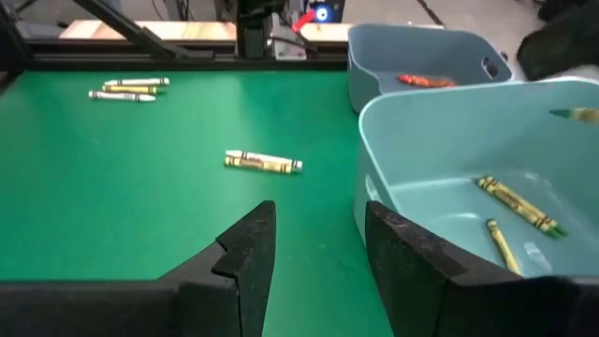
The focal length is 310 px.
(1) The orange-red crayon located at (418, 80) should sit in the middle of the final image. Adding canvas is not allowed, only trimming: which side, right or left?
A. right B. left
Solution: B. left
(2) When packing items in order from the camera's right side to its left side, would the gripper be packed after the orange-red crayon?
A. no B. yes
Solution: B. yes
